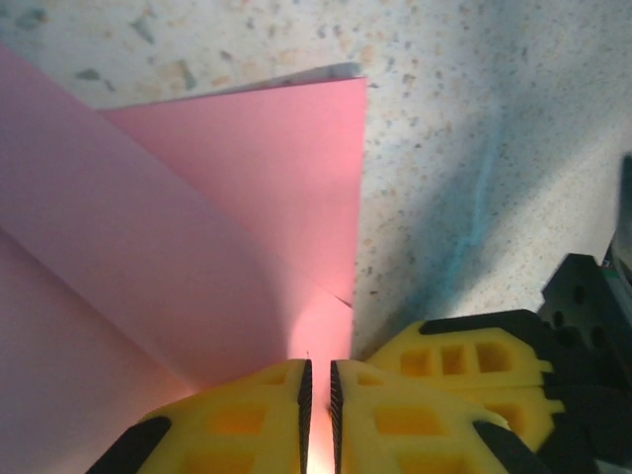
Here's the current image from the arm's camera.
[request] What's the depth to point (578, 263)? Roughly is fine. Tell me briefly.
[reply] Depth: 0.13 meters.
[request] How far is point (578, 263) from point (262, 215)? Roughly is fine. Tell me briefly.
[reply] Just about 0.11 meters.
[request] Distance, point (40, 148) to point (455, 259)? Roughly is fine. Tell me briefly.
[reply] Best guess: 0.15 meters.
